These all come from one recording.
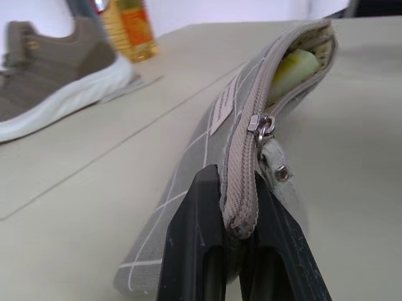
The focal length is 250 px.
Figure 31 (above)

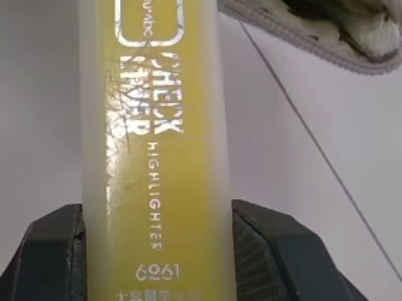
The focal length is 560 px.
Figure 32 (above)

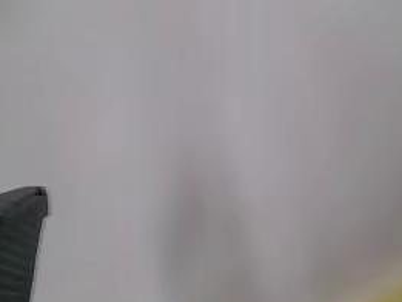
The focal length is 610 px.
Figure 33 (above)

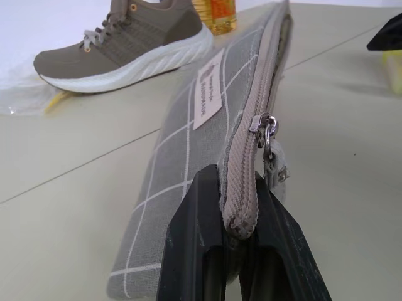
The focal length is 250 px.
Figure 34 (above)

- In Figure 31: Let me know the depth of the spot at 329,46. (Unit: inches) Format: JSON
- {"estimate_in": 6.1}
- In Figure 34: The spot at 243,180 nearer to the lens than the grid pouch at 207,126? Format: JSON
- {"estimate": true}
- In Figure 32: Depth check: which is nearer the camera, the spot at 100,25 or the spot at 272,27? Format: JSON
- {"estimate": "spot at 100,25"}
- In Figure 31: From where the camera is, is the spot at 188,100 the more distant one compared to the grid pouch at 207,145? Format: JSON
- {"estimate": true}
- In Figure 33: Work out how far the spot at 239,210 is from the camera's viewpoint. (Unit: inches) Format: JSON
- {"estimate_in": 6.3}
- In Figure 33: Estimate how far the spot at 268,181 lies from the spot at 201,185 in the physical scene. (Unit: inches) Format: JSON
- {"estimate_in": 0.7}
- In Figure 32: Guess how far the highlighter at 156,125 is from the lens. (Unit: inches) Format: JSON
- {"estimate_in": 3.6}
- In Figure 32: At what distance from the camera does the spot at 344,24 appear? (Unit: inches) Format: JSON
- {"estimate_in": 5.8}
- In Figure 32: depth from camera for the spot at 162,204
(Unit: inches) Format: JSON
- {"estimate_in": 3.5}
